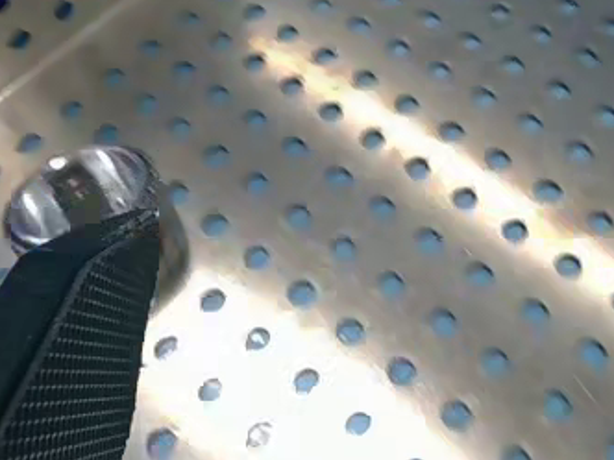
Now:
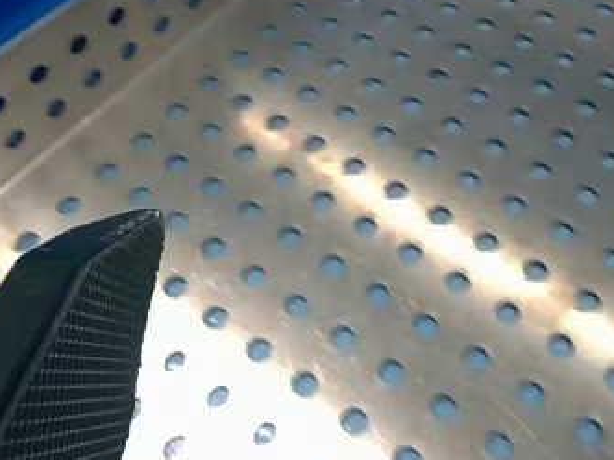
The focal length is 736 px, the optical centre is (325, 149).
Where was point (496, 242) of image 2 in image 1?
[508, 161]
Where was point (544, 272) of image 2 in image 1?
[556, 192]
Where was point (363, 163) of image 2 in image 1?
[374, 77]
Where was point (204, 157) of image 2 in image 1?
[212, 67]
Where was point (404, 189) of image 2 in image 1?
[415, 104]
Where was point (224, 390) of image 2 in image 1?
[220, 296]
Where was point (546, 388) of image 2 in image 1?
[550, 308]
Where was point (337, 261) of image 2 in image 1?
[342, 174]
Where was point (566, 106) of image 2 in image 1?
[592, 25]
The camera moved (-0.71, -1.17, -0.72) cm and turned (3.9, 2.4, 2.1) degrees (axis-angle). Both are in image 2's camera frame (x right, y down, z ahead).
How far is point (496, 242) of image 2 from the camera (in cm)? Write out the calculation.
In image 1: (508, 161)
Lens distortion: small
Corrected for the turn = (508, 161) rotated by (-3.9, -2.4, -2.1) degrees = (477, 205)
Parallax in y = 205 - 242 = -37 px
Pixels from centre = 205 - 149 = 56 px
Depth = (focal length * move down - pixels from centre * move ahead) / parallax = (736 * (-1.17) - 56 * (-0.72)) / (-37) = (-861.12 - (-40.32)) / (-37) = -820.8 / (-37) = 22.2 cm
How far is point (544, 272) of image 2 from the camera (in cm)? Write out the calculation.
In image 1: (556, 192)
Lens distortion: small
Corrected for the turn = (556, 192) rotated by (-3.9, -2.4, -2.1) degrees = (526, 234)
Parallax in y = 234 - 272 = -38 px
Pixels from centre = 234 - 149 = 85 px
Depth = (focal length * move down - pixels from centre * move ahead) / parallax = (736 * (-1.17) - 85 * (-0.72)) / (-38) = (-861.12 - (-61.2)) / (-38) = -799.92 / (-38) = 21.1 cm
